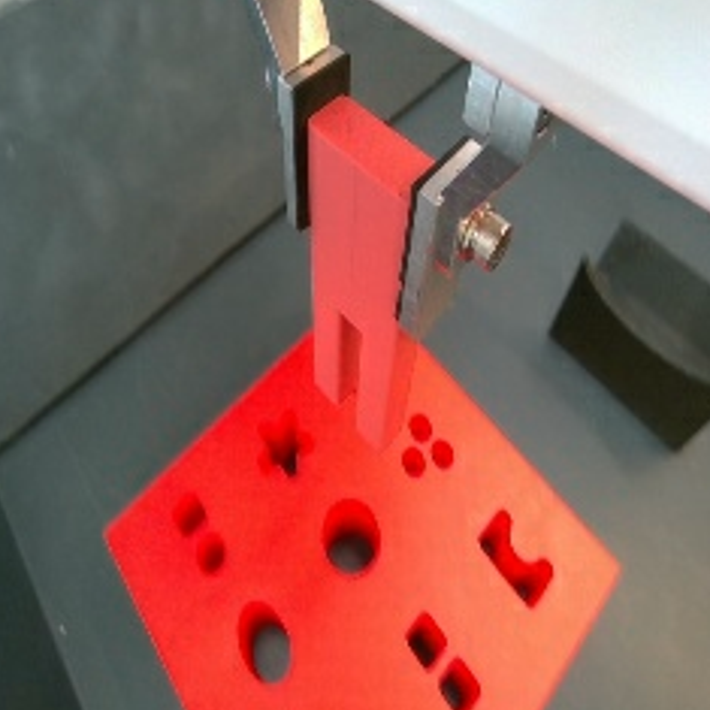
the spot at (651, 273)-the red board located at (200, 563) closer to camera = red board located at (200, 563)
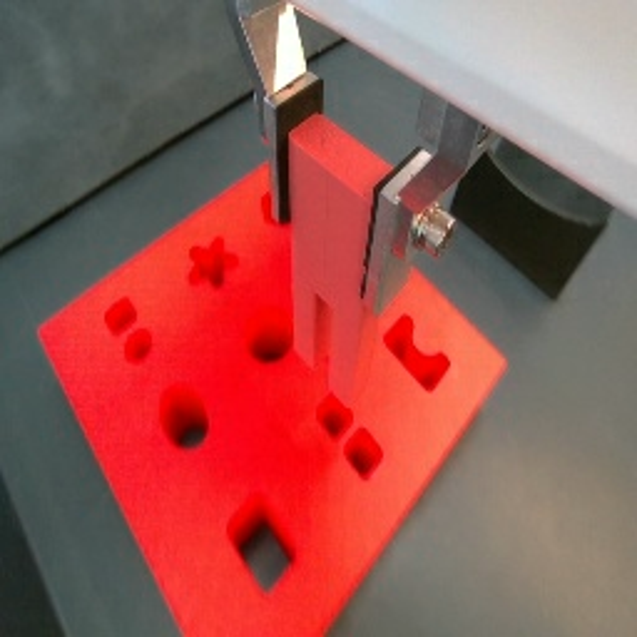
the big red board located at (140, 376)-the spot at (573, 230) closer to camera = big red board located at (140, 376)
